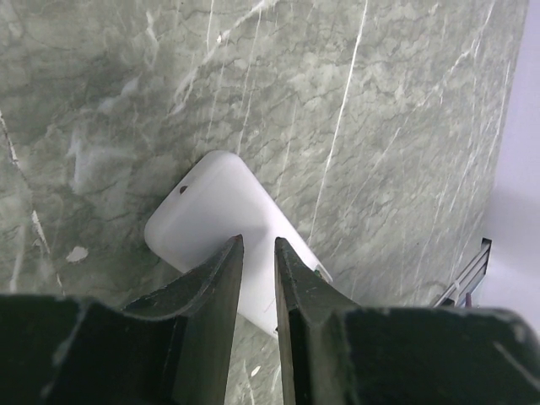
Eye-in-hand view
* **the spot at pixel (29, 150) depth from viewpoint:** 4.2 inches
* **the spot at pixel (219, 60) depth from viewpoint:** 5.7 inches
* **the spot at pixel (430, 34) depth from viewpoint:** 10.7 inches
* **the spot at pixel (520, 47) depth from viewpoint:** 18.7 inches
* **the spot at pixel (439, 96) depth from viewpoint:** 12.2 inches
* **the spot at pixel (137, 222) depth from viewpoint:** 5.4 inches
